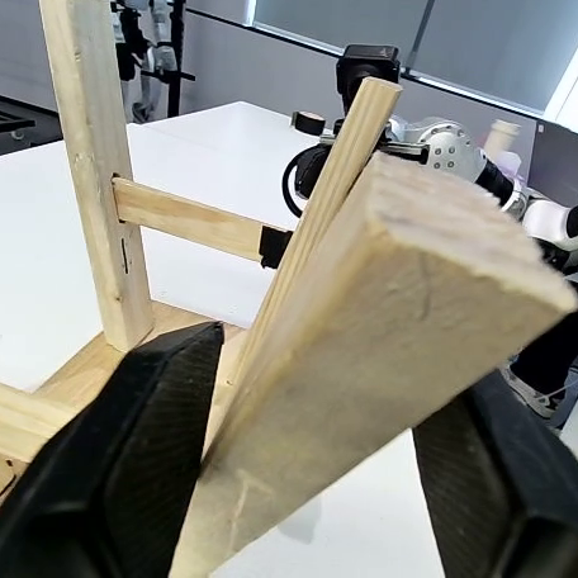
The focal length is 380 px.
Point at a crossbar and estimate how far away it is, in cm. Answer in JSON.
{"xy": [188, 218], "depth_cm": 25.7}
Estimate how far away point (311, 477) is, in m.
0.080
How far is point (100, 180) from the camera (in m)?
0.238
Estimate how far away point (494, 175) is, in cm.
38.9
